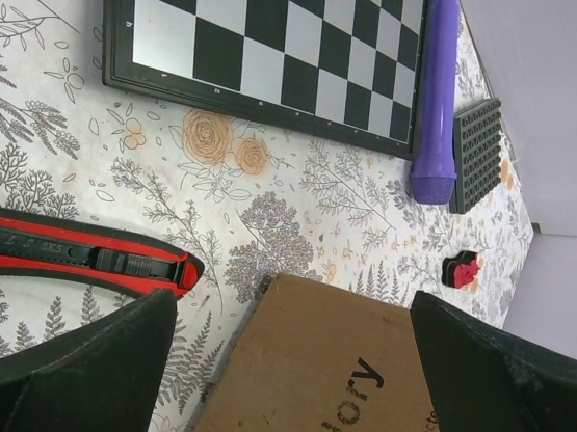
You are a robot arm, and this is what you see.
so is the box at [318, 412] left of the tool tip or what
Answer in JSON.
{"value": false}
